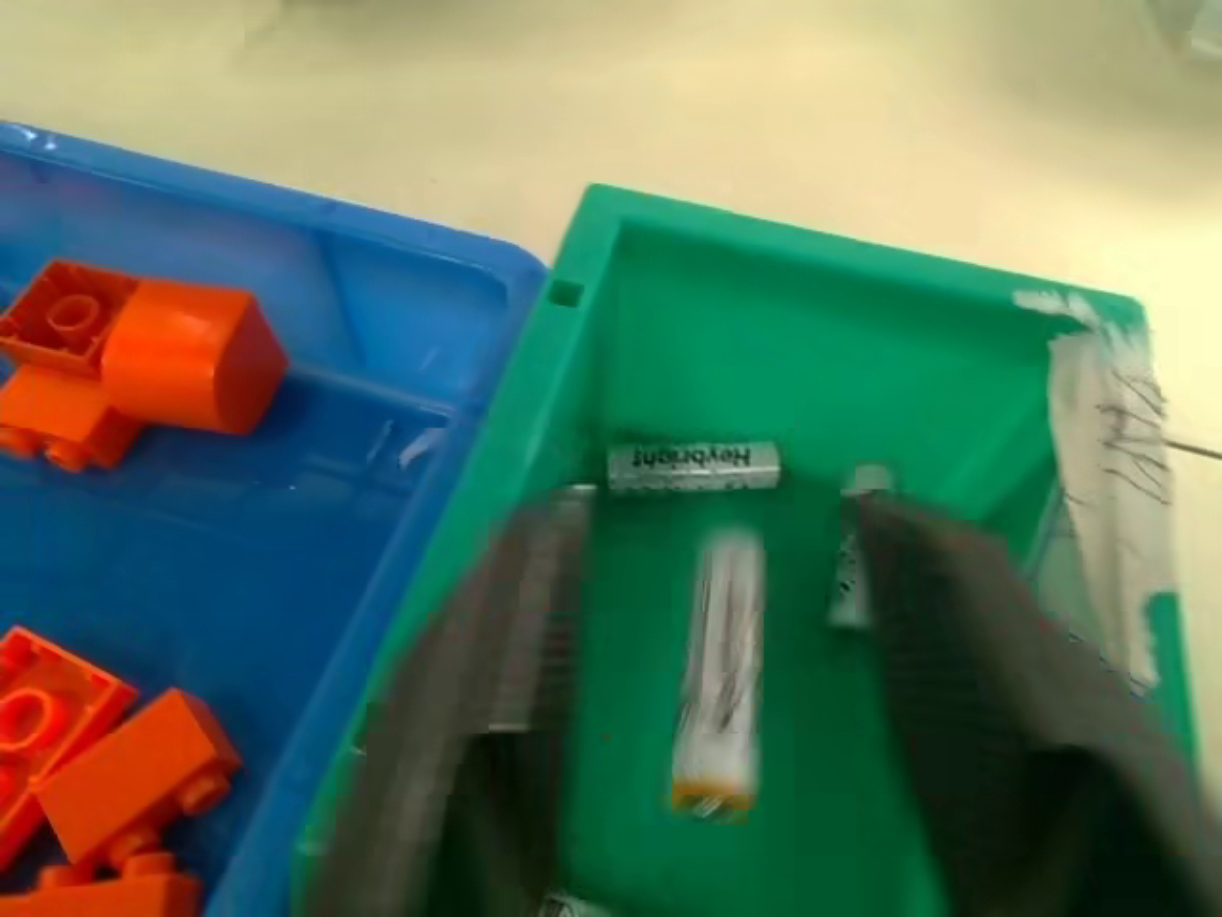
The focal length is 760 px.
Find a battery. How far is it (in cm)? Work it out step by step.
Pixel: (715, 669)
Edges: (683, 674), (758, 677)
Size in pixels = sqrt((758 - 683)**2 + (677 - 674)**2) = 75 px
Physical size ~ 1.7 cm
Distance = focal length * physical size / size in pixels = 760 * 1.7 / 75 = 17.2 cm
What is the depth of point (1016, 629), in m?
0.067
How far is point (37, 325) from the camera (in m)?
0.208
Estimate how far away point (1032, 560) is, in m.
0.156
